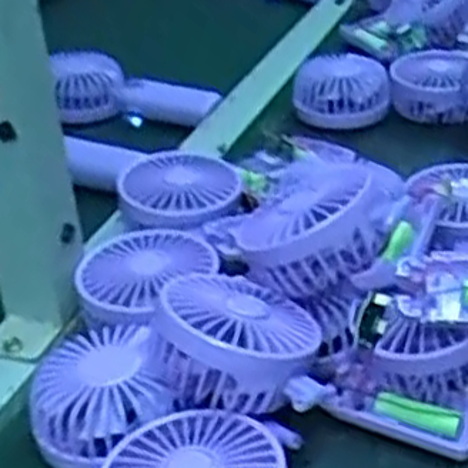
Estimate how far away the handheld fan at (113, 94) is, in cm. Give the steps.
Edges: (55, 92), (221, 95)
Real size ≈ 15.6 cm
Size in the image = √((221 - 55)² + (95 - 92)²) = 166 px
Focal length ≈ 950 px
Depth = focal length · real size / size in the image = 950 · 15.6 / 166 = 89.3 cm
